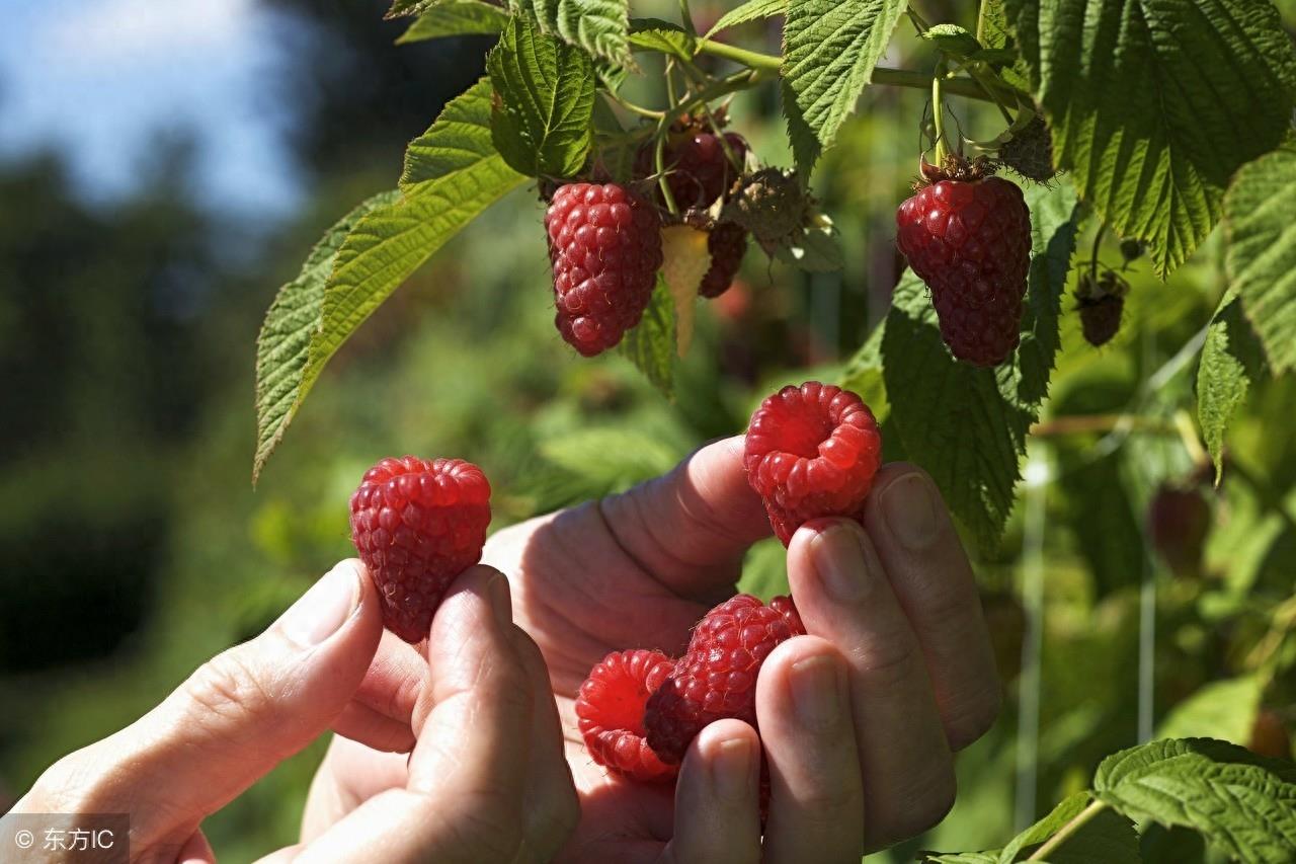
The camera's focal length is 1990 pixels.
the raspberry seen at (968,255) width, estimated:
16mm.
longest side of the raspberry seen at (968,255):
28mm.
camera-to-raspberry seen at (968,255) distance:
268mm.
